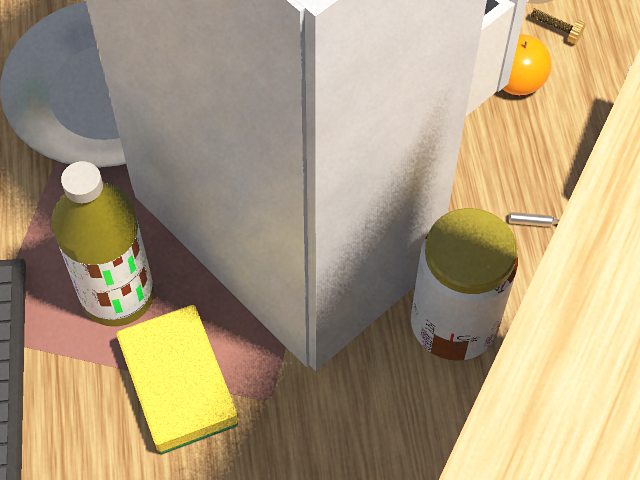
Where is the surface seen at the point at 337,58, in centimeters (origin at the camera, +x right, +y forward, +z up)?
(1.0, 71.7, 10.5)

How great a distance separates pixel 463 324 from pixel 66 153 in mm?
420

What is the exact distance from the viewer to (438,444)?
3.473 ft

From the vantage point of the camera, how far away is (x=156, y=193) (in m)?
1.112

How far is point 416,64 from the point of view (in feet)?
2.632

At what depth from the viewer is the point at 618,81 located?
4.081 feet

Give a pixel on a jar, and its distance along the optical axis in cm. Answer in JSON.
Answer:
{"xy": [463, 283], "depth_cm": 97.3}

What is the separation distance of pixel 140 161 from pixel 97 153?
11.2 centimetres

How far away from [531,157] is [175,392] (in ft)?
1.365

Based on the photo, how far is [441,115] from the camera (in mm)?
894

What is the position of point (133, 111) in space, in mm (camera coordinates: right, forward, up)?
(-152, 1011, 105)

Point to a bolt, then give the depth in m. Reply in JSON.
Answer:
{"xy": [561, 25], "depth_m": 1.259}

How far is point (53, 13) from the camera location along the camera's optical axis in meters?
1.254

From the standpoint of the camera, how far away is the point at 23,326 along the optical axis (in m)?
1.103

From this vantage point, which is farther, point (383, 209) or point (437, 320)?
point (437, 320)

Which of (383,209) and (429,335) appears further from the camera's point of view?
(429,335)

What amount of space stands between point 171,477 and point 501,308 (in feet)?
1.020

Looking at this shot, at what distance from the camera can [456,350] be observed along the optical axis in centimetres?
107.1

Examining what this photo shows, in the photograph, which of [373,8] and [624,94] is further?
[373,8]
